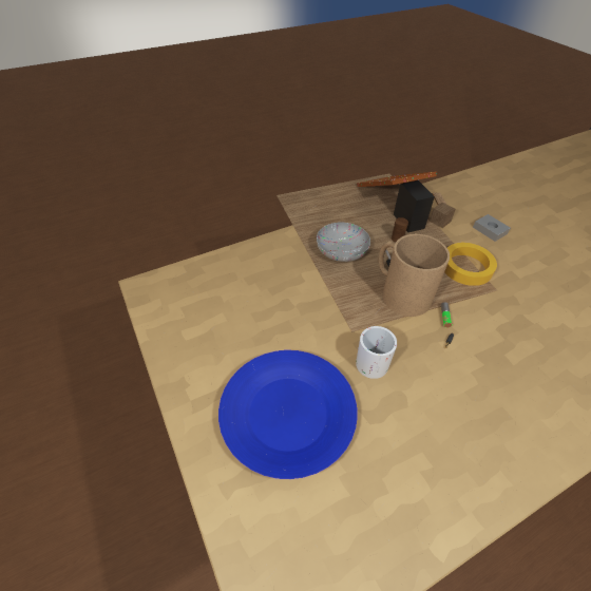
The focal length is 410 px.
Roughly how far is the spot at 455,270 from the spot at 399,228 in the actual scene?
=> approximately 6 inches
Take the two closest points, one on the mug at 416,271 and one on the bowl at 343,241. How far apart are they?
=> approximately 2 inches
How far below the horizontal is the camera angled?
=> approximately 48°
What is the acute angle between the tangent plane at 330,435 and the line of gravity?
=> approximately 68°
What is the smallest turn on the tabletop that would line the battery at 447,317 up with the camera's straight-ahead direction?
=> approximately 6°
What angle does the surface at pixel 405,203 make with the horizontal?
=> approximately 90°
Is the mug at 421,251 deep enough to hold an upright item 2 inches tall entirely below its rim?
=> yep
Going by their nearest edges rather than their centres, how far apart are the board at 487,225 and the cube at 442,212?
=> approximately 2 inches
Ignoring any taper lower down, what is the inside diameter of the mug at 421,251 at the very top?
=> approximately 3 inches
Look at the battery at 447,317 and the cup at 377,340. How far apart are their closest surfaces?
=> approximately 5 inches
